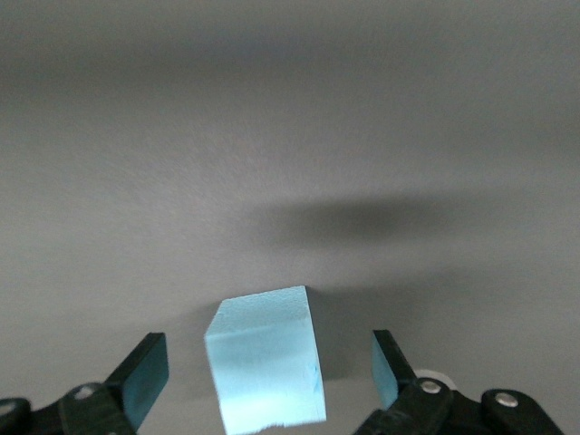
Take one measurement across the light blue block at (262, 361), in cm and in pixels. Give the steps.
Actual span ≈ 5.9 cm
Opposite edges: (212, 371), (316, 352)
Span in pixels = √((316 - 212)² + (371 - 352)²) = 106 px
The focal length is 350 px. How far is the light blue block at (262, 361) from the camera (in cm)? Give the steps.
Depth = focal length · actual span / span in pixels = 350 · 5.9 / 106 = 19.5 cm
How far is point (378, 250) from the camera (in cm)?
24.6
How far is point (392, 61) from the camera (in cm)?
23.3
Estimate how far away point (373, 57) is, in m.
0.233
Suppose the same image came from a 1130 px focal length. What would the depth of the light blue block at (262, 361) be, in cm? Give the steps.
Depth = focal length · actual span / span in pixels = 1130 · 5.9 / 106 = 62.9 cm
